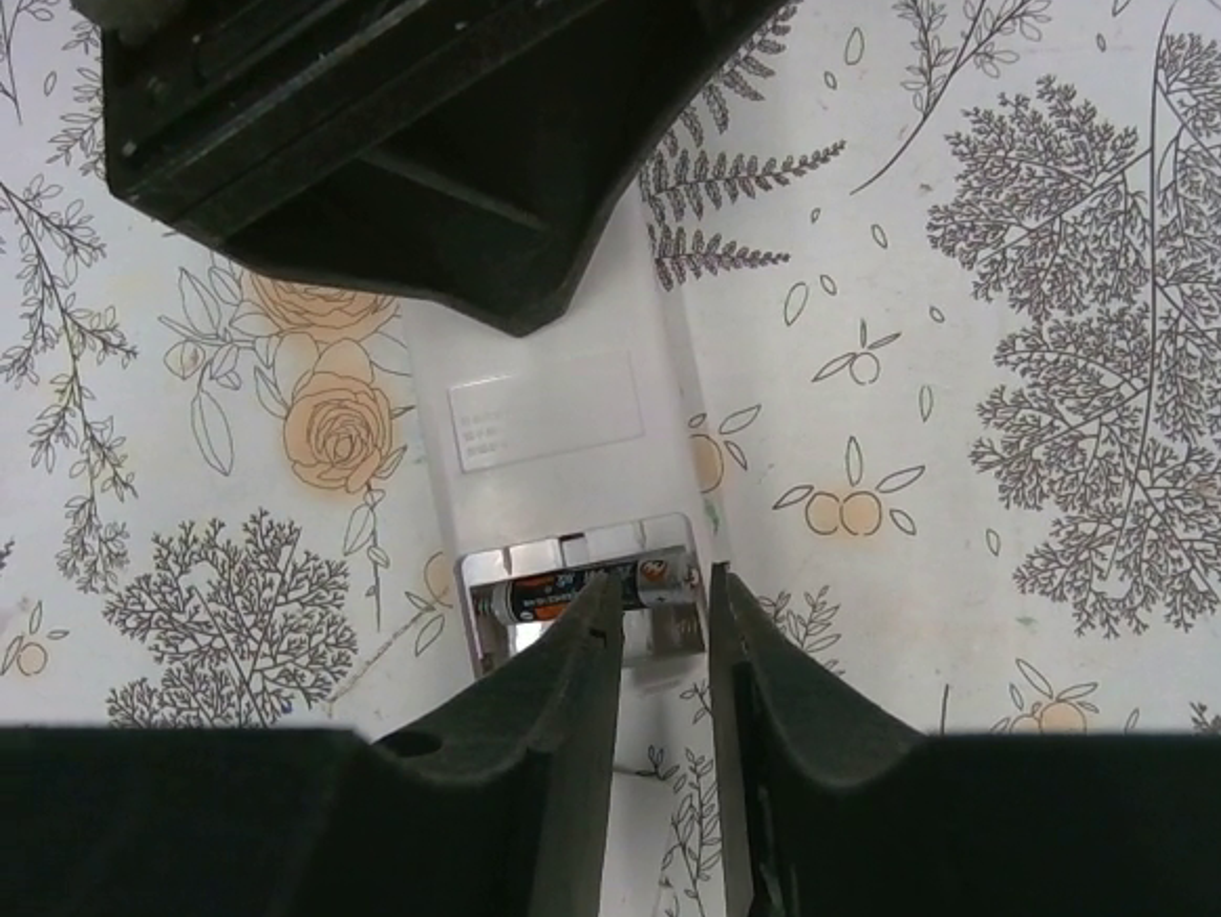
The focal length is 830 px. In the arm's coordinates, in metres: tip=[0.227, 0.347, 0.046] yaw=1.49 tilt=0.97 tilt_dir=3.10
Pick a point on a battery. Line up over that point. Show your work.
Battery: pixel (655, 580)
Spot straight below the gripper: (670, 588)
Offset right in the picture: about -0.003 m
Offset up in the picture: about 0.002 m
Picture right, in the arm's axes = (cos(yaw), sin(yaw)) = (cos(1.49), sin(1.49)) = (0.081, 0.997)
Picture up, in the arm's axes = (-sin(yaw), cos(yaw)) = (-0.997, 0.081)
Move = offset right * picture right + offset up * picture up = -0.003 * (0.081, 0.997) + 0.002 * (-0.997, 0.081) = (-0.002, -0.003) m
New position = tip + move = (0.227, 0.347) + (-0.002, -0.003) = (0.225, 0.344) m
Distance to move = sqrt((-0.002)^2 + (-0.003)^2) = 0.004 m
Already lined up (within 0.02 m)? 0.004 < 0.02, so yes
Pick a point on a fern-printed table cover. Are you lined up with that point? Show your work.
Fern-printed table cover: pixel (995, 233)
Spot straight below the gripper: (670, 588)
Offset right in the picture: about 0.070 m
Offset up in the picture: about 0.077 m
Picture right, in the arm's axes = (cos(yaw), sin(yaw)) = (cos(1.49), sin(1.49)) = (0.081, 0.997)
Picture up, in the arm's axes = (-sin(yaw), cos(yaw)) = (-0.997, 0.081)
Move = offset right * picture right + offset up * picture up = 0.070 * (0.081, 0.997) + 0.077 * (-0.997, 0.081) = (-0.071, 0.076) m
New position = tip + move = (0.227, 0.347) + (-0.071, 0.076) = (0.156, 0.423) m
Distance to move = sqrt((-0.071)^2 + 0.076^2) = 0.104 m
Lined up (within 0.02 m)? 0.104 >= 0.02, so no
